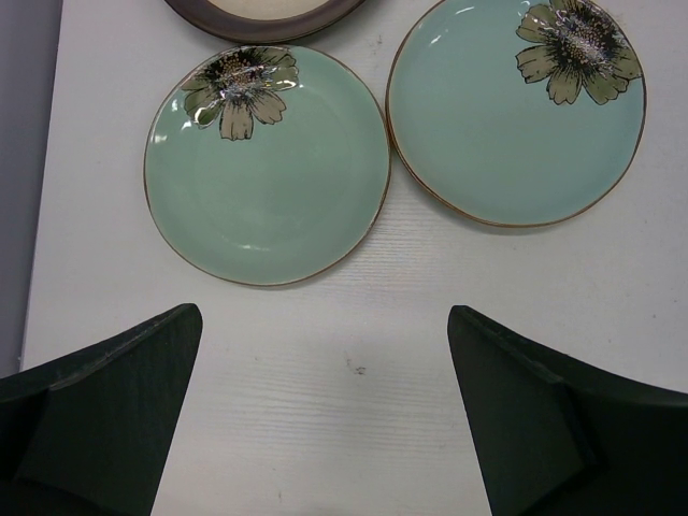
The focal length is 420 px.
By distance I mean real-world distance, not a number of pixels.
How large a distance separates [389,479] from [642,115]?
0.339m

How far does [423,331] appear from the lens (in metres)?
0.331

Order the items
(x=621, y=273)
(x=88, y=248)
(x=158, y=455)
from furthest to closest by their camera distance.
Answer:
1. (x=88, y=248)
2. (x=621, y=273)
3. (x=158, y=455)

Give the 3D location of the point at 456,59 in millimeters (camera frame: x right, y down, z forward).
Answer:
(96, -169, 343)

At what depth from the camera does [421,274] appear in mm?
335

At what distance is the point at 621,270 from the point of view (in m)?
0.325

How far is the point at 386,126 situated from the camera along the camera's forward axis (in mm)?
332

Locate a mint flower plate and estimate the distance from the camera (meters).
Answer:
(267, 167), 0.345 meters

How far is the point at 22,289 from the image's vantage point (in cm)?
36.5

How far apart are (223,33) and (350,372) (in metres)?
0.292

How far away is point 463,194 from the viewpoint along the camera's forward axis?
0.328 m

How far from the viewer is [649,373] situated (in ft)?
1.040

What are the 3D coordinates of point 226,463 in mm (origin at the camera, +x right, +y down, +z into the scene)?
(-90, 159, 333)

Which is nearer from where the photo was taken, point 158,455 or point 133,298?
point 158,455

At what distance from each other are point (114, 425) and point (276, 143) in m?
0.287

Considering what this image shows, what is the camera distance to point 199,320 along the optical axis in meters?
0.150

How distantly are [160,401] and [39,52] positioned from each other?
0.419 meters

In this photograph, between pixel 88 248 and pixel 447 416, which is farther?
pixel 88 248
